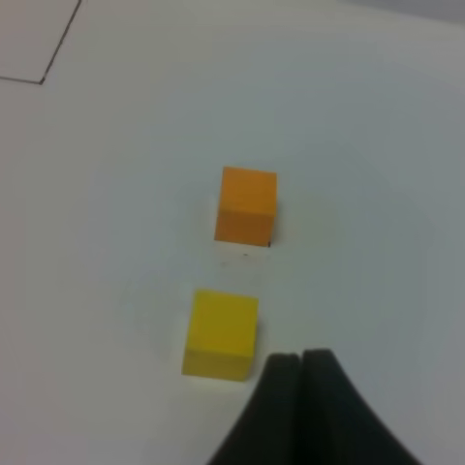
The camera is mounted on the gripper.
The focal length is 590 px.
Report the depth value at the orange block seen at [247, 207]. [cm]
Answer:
approx. 41.6 centimeters
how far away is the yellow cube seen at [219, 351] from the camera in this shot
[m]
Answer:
approx. 0.352 meters
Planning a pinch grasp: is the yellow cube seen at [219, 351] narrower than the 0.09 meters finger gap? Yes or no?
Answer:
yes
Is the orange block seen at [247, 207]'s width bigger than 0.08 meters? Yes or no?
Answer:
no
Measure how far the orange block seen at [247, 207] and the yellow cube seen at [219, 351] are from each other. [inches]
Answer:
approx. 4.3 inches
